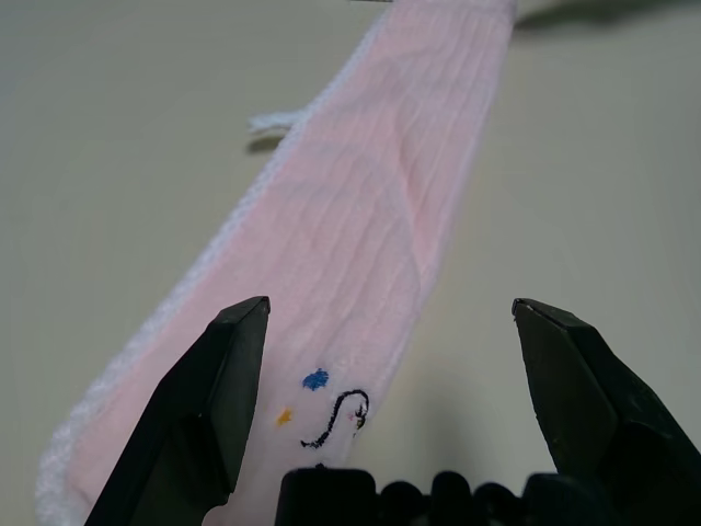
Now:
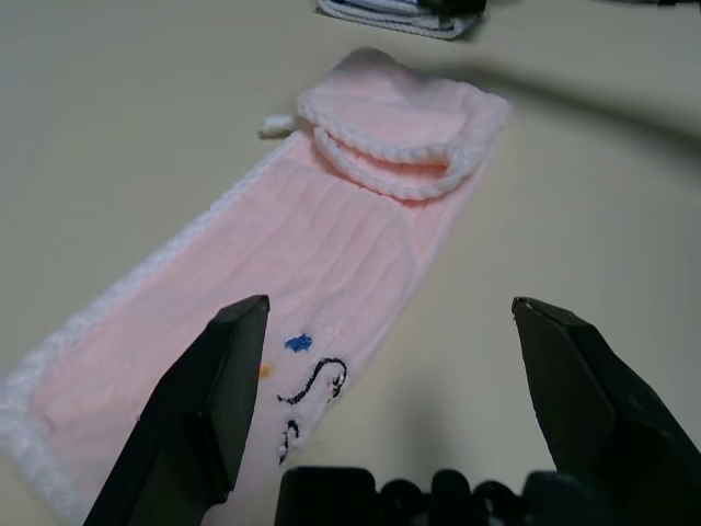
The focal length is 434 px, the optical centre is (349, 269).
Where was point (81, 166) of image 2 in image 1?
[81, 221]
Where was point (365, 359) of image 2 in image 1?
[385, 383]
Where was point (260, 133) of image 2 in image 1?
[250, 152]
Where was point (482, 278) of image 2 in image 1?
[499, 274]
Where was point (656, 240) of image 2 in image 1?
[686, 198]
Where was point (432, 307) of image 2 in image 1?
[449, 315]
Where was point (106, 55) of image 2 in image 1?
[89, 97]
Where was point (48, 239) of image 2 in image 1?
[60, 304]
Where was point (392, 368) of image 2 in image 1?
[415, 389]
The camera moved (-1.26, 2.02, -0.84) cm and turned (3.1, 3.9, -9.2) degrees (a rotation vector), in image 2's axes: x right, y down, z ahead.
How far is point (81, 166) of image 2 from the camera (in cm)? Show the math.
Same point in image 1: (81, 221)
Lens distortion: small
Corrected for the turn = (81, 221) rotated by (-3.1, -3.9, 9.2) degrees = (51, 197)
Disparity in y = 197 − 166 = 31 px
Pixels from centre = 197 − 269 = -72 px
Depth = (focal length × move down − pixels from centre × move ahead) / disparity = (434 × 2.02 − (-72) × (-0.84)) / 31 = (876.68 − 60.48) / 31 = 816.2 / 31 = 26.3 cm
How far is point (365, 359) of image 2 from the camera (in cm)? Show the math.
Same point in image 1: (385, 383)
Lens distortion: small
Corrected for the turn = (385, 383) rotated by (-3.1, -3.9, 9.2) degrees = (335, 410)
Disparity in y = 410 − 359 = 51 px
Pixels from centre = 410 − 269 = 141 px
Depth = (focal length × move down − pixels from centre × move ahead) / disparity = (434 × 2.02 − 141 × (-0.84)) / 51 = (876.68 − (-118.44)) / 51 = 995.12 / 51 = 19.5 cm
